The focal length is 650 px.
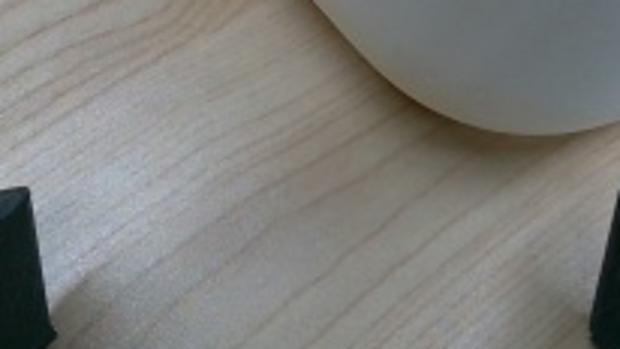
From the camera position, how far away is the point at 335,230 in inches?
5.38

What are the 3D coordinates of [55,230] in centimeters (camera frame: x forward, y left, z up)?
(13.0, 5.2, -1.1)

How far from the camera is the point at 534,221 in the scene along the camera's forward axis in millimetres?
143

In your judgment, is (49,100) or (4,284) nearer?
(4,284)

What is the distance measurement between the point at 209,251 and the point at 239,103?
34 millimetres

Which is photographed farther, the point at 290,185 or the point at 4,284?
the point at 290,185

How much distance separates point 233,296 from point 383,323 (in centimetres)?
3.1

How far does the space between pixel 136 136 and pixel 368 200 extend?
0.051 m

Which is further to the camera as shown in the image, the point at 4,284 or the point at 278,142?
the point at 278,142

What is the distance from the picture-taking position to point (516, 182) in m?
0.146

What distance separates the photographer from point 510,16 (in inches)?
4.81

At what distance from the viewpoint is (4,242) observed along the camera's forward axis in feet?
0.270

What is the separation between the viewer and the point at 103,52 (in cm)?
14.5

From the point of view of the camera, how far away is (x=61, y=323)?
0.123 m

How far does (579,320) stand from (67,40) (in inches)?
4.93

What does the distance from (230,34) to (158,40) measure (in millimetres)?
16

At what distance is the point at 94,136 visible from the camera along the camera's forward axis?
138 mm

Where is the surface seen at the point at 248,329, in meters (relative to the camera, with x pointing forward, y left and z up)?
(0.126, 0.012, -0.031)

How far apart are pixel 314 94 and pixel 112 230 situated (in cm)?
5.3

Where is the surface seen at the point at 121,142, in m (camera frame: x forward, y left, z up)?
(0.138, 0.040, 0.007)

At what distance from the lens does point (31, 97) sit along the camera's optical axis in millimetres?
139
